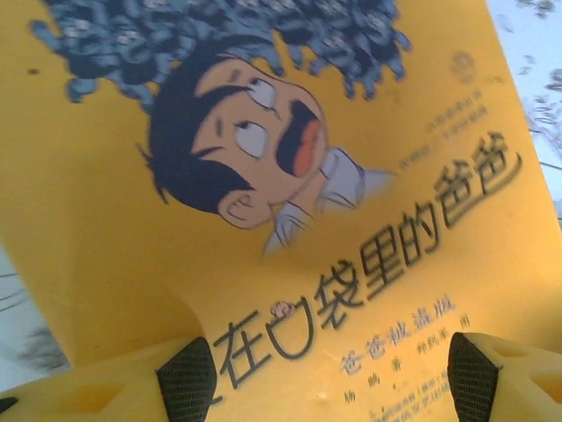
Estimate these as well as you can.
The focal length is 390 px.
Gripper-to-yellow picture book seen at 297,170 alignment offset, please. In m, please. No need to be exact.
0.01 to the left; 0.04 up
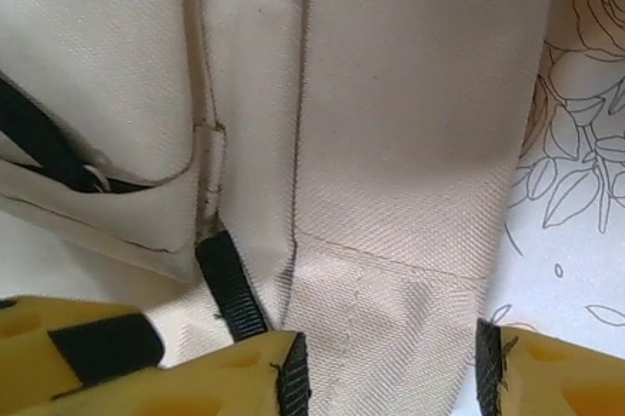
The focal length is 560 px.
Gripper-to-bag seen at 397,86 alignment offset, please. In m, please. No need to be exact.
0.00 to the right; 0.03 up
